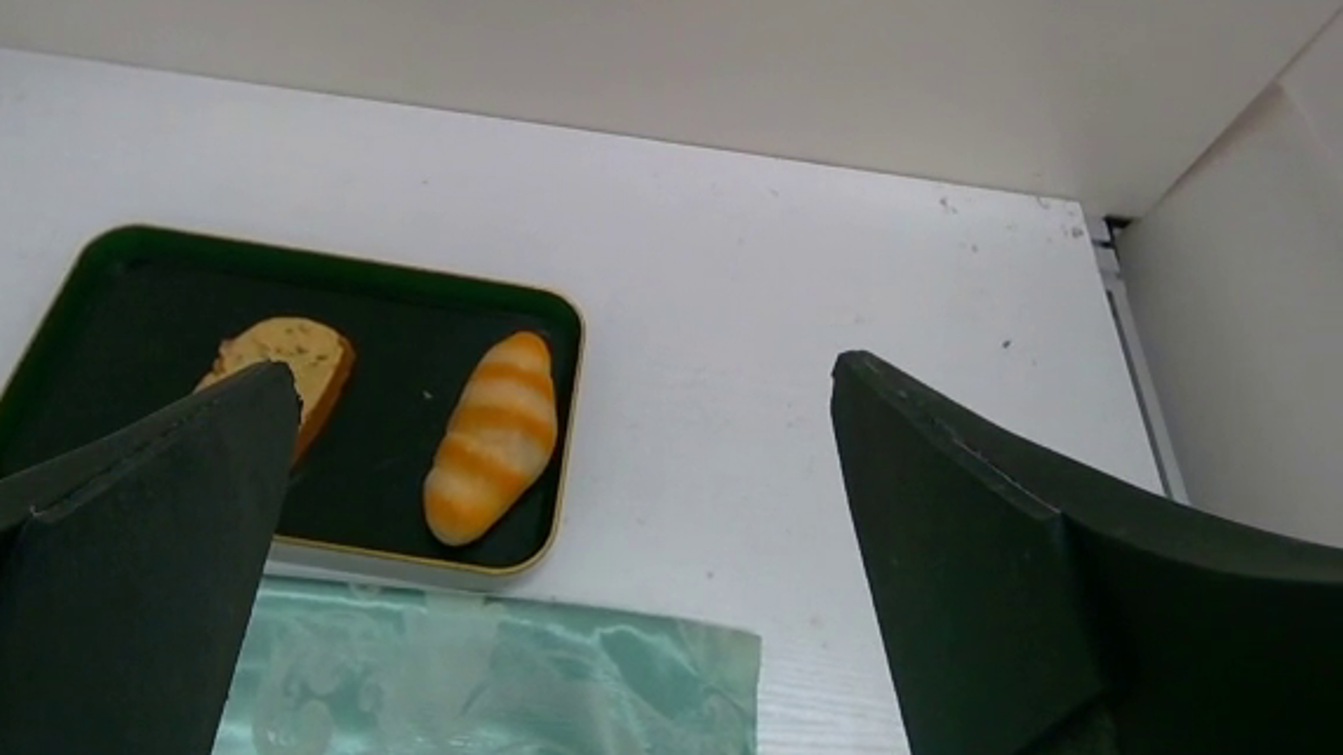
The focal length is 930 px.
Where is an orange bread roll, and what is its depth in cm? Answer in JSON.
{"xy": [492, 455], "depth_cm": 49.7}
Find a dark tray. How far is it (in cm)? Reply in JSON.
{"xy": [149, 302], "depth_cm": 57.3}
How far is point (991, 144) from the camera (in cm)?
66.9
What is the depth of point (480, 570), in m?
0.472
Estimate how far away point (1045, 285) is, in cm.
65.4
